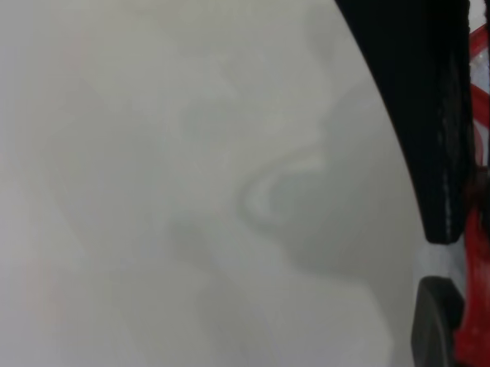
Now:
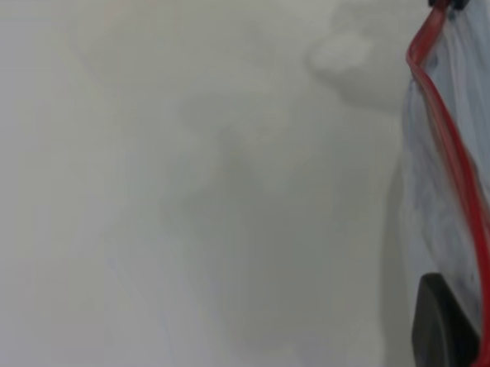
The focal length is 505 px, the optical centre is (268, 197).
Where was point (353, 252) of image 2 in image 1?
[332, 353]
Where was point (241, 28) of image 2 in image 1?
[211, 69]
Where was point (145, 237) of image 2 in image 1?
[86, 320]
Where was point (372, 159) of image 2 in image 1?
[357, 232]
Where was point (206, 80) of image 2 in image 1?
[169, 129]
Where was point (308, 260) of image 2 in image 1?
[277, 361]
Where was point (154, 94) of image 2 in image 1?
[108, 144]
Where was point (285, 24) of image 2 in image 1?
[260, 66]
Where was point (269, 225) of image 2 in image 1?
[233, 311]
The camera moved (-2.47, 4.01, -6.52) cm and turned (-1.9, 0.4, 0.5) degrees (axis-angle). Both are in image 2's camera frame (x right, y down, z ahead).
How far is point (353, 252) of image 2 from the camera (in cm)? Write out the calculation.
Same point in image 1: (332, 353)
Lens distortion: small
With the camera's turn undone = (332, 353) rotated by (1.9, -0.4, -0.5) degrees = (329, 334)
Parallax in y = 334 - 252 = 82 px
Pixels from centre = 334 - 197 = 137 px
Depth = (focal length · move down - pixels from centre · move ahead) / parallax = (505 · 4.01 - 137 · (-6.52)) / 82 = (2025.05 - (-893.24)) / 82 = 2918.29 / 82 = 35.6 cm
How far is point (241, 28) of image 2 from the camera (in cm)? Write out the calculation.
Same point in image 1: (211, 69)
Lens distortion: small
With the camera's turn undone = (211, 69) rotated by (1.9, -0.4, -0.5) degrees = (206, 51)
Parallax in x = 206 - 241 = -35 px
Pixels from centre = 206 - 268 = -62 px
Depth = (focal length · move right - pixels from centre · move ahead) / parallax = (505 · (-2.47) - (-62) · (-6.52)) / (-35) = (-1247.35 - 404.24) / (-35) = -1651.59 / (-35) = 47.2 cm
